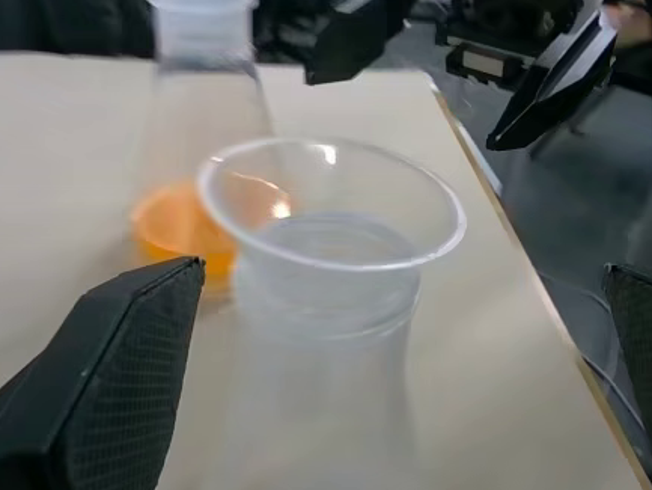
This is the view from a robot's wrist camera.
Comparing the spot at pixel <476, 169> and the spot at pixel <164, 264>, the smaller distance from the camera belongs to the spot at pixel <164, 264>.
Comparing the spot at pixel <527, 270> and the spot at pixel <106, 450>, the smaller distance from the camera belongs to the spot at pixel <106, 450>.
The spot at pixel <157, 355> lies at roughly 7.9 cm from the camera.
